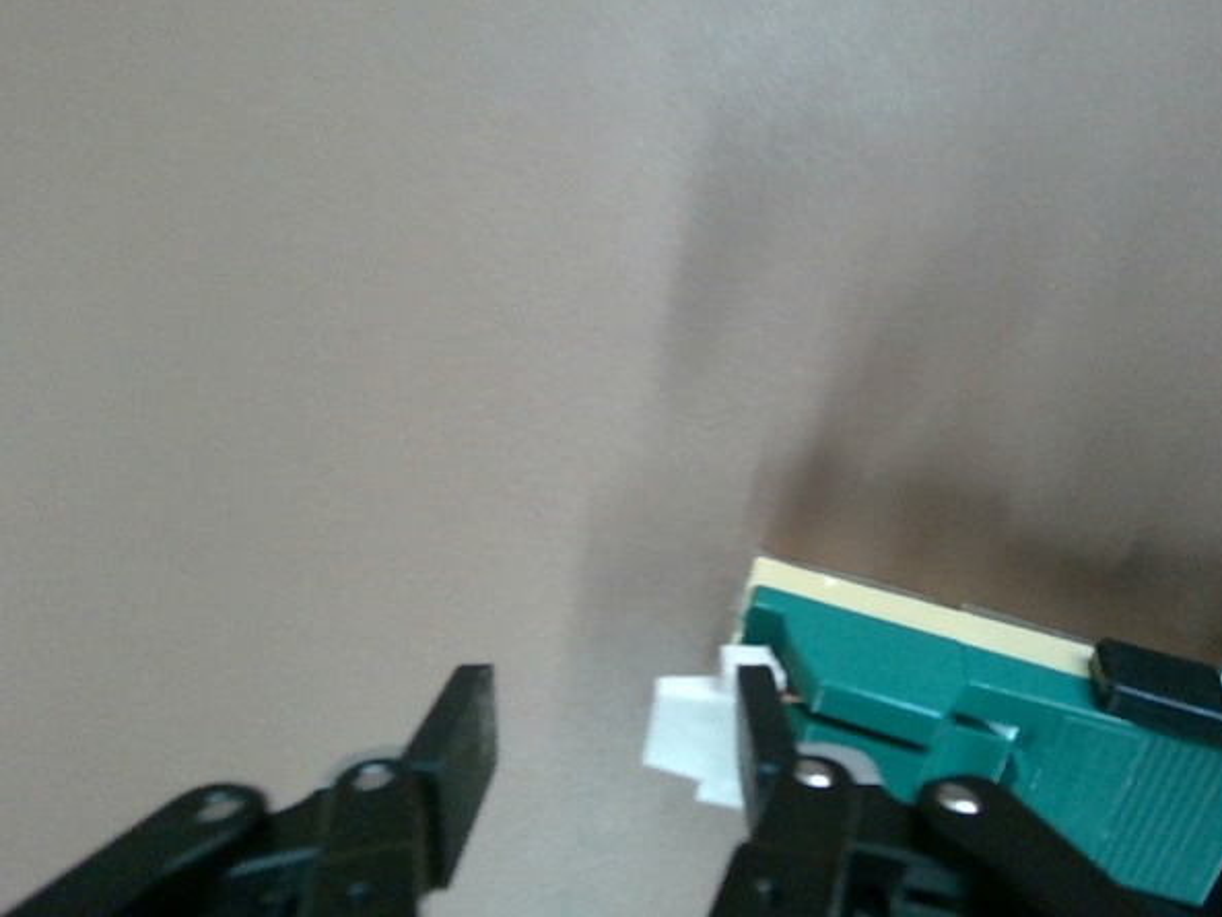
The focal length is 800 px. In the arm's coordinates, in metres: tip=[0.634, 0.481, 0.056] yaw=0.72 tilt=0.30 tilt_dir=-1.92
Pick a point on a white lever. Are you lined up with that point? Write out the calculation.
White lever: pixel (691, 728)
Spot straight below the gripper: (678, 590)
Offset right in the image ≈ 0.015 m
Offset up in the image ≈ -0.005 m
Image right, in the arm's axes = (cos(yaw), sin(yaw)) = (cos(0.72), sin(0.72)) = (0.752, 0.659)
Image up, in the arm's axes = (-sin(yaw), cos(yaw)) = (-0.659, 0.752)
Move = offset right × image right + offset up × image up = 0.015 × (0.752, 0.659) + (-0.005) × (-0.659, 0.752) = (0.015, 0.006) m
New position = tip + move = (0.634, 0.481) + (0.015, 0.006) = (0.649, 0.487) m
Length of the move = √(0.015² + 0.006²) = 0.016 m
Lined up (within 0.02 m)? 0.016 < 0.02, so yes
